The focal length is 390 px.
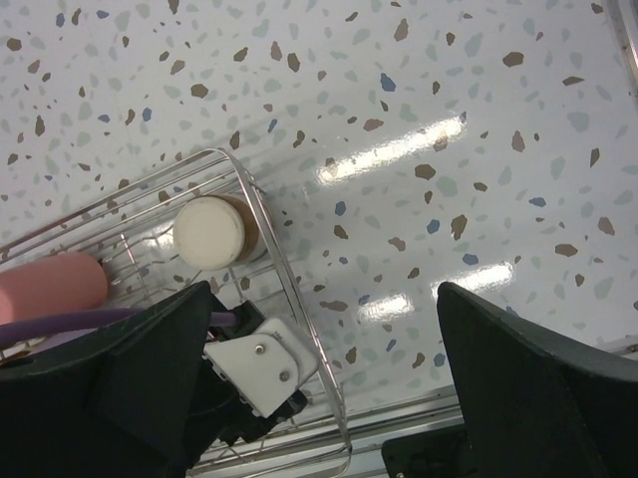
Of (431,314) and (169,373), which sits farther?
(431,314)

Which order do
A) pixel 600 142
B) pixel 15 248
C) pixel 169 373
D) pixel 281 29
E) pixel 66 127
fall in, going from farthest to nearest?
pixel 15 248 → pixel 66 127 → pixel 281 29 → pixel 600 142 → pixel 169 373

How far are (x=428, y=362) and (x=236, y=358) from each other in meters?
0.27

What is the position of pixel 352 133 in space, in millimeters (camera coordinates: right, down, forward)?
(27, -118, 416)

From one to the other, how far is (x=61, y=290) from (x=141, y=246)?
10.0 centimetres

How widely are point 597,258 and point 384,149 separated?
0.24m

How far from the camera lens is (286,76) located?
42.2 centimetres

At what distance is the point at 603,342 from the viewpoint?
15.50 inches

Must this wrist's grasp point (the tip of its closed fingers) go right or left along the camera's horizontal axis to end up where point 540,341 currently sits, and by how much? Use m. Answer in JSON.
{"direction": "right", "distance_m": 0.049}

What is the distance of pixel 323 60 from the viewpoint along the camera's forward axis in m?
0.41

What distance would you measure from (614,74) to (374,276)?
30.2cm

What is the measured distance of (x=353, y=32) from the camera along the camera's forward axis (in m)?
0.41

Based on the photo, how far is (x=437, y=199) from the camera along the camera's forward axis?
408 mm

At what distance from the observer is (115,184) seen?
47.2 cm

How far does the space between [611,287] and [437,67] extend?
0.28 m

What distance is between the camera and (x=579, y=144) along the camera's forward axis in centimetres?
37.9

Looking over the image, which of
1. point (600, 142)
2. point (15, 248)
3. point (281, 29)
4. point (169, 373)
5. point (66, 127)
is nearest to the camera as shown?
point (169, 373)

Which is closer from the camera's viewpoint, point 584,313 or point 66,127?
point 584,313

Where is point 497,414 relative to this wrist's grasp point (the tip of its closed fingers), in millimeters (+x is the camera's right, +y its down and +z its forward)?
(44, 24, -53)

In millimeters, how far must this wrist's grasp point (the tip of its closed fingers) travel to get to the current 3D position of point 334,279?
288

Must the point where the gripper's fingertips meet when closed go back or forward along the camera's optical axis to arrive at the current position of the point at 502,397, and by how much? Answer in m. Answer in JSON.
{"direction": "back", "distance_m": 0.056}

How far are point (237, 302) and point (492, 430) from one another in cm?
39.1

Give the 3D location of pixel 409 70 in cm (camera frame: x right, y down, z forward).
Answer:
(8.4, -17.9, 39.9)

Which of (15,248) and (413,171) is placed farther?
(15,248)

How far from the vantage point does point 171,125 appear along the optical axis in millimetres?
451

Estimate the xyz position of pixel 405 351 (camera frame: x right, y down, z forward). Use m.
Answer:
(0.086, 0.117, 0.431)

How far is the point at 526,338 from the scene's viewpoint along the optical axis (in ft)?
0.29
